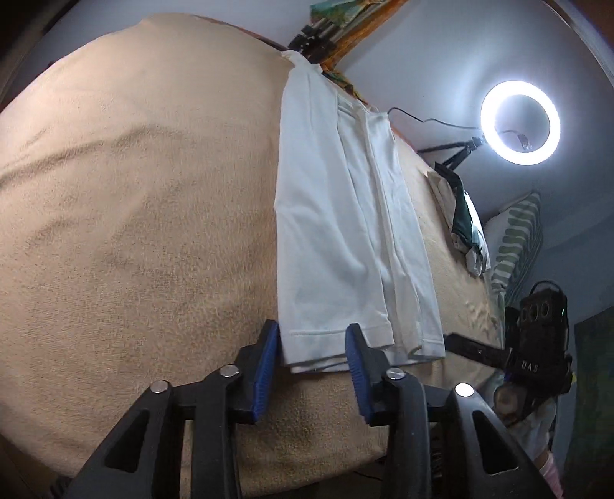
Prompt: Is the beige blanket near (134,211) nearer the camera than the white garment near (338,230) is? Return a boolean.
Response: True

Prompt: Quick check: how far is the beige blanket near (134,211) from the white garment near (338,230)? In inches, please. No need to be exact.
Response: 5

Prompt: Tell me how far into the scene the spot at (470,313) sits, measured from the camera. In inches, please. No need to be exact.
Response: 14

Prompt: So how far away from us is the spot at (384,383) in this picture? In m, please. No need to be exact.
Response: 0.07

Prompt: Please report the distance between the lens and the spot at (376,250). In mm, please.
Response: 201

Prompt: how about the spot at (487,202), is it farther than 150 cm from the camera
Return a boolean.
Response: False

